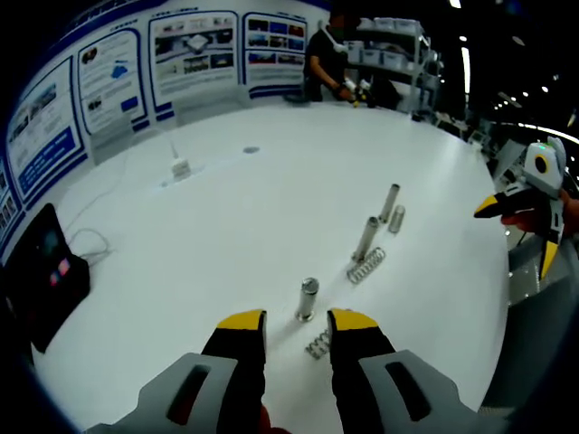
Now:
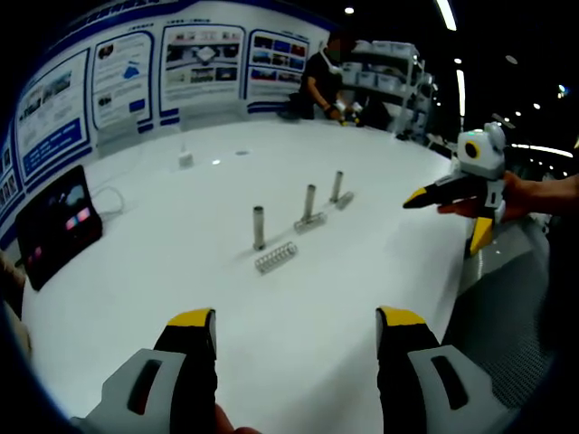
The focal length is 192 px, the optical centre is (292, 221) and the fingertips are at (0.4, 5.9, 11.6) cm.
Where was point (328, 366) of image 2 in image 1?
out of view
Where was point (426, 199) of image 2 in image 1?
[495, 209]
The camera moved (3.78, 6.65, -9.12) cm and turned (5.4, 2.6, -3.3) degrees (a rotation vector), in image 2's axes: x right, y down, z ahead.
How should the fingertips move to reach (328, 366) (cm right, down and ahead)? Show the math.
In image 1: out of view, so can't triangulate
Depth by eye ≈ 13.0 cm
Right of the camera ≈ 3.2 cm
Down from the camera ≈ 12.6 cm
From the fingertips = (right, down, depth) - fingertips = (3.2, 12.6, 13.0) - (0.4, 5.9, 11.6) = (2.8, 6.7, 1.4) cm
Between the fingers? no
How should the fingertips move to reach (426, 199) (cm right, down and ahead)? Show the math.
In image 1: (495, 209)
Lens distortion: too large to triangulate
Depth by eye ≈ 24.3 cm
Right of the camera ≈ 20.7 cm
Down from the camera ≈ -3.5 cm
From the fingertips = (right, down, depth) - fingertips = (20.7, -3.5, 24.3) - (0.4, 5.9, 11.6) = (20.3, -9.4, 12.7) cm
Between the fingers? no
